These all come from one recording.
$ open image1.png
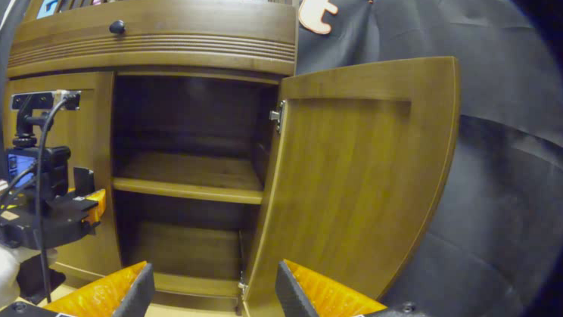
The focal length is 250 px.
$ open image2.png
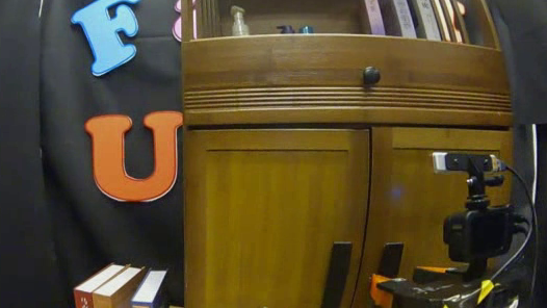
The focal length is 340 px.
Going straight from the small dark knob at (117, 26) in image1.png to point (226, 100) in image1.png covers 47.4 centimeters.
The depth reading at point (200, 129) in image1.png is 72.9 centimeters.
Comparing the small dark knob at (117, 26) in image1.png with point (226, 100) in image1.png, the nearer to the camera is the small dark knob at (117, 26) in image1.png.
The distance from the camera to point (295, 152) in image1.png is 33.7 centimeters.
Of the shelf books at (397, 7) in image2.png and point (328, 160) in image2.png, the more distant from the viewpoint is the shelf books at (397, 7) in image2.png.
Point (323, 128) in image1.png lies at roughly 26.9 centimeters from the camera.
